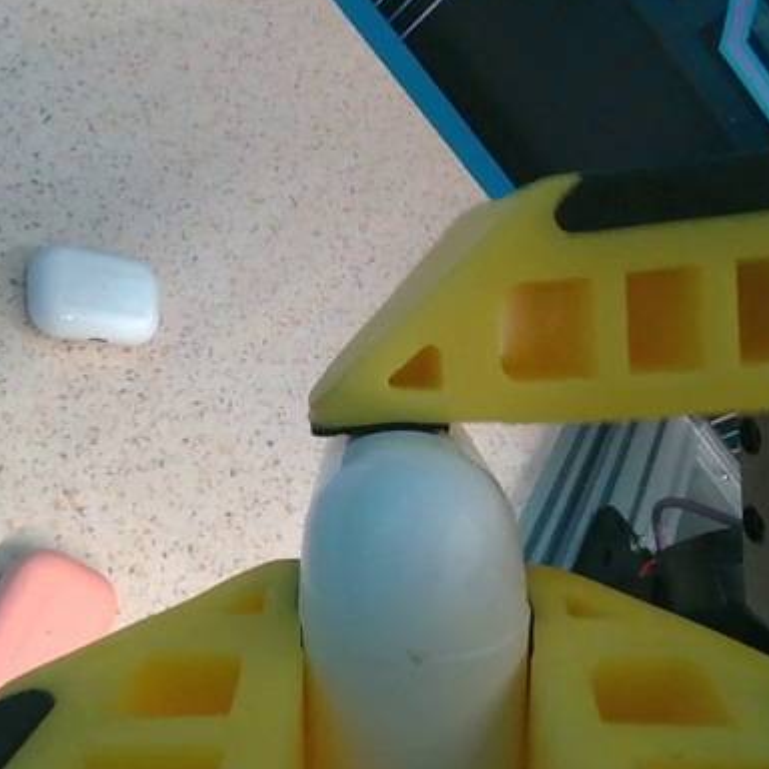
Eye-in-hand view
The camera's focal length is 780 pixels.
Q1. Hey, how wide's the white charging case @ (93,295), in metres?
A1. 0.057 m

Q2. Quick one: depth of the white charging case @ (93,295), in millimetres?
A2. 350 mm

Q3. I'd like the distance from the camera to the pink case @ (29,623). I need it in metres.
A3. 0.275 m

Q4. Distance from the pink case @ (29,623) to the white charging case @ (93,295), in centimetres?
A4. 14.2 cm

